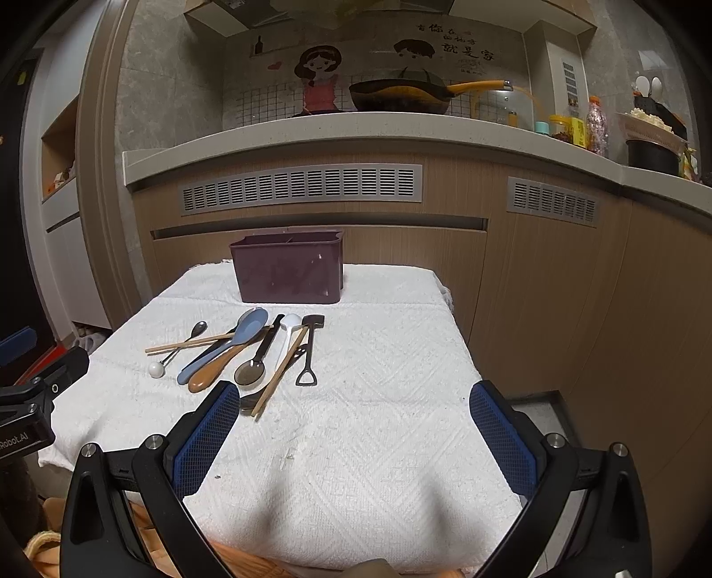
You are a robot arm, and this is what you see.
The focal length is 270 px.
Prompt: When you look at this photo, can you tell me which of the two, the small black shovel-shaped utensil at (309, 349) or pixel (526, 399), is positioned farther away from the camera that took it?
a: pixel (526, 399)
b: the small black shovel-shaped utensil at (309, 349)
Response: a

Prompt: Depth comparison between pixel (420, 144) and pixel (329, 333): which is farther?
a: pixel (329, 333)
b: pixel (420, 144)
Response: b

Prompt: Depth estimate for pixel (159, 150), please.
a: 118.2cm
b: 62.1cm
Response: b

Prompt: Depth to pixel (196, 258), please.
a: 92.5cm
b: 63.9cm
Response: b

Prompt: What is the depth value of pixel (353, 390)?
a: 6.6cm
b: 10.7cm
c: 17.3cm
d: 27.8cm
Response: d

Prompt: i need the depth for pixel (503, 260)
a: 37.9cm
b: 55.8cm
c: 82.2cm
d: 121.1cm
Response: b

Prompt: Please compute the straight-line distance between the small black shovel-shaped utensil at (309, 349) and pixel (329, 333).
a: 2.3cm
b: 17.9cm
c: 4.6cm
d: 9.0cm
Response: c

